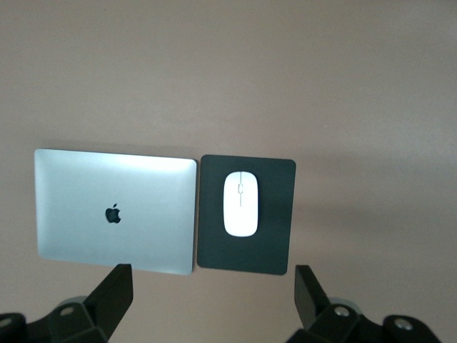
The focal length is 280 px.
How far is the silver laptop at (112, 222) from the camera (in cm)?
53.0
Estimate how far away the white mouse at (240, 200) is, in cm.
49.1
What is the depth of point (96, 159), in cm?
49.2
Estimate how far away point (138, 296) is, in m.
0.524
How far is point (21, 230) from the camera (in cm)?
52.9
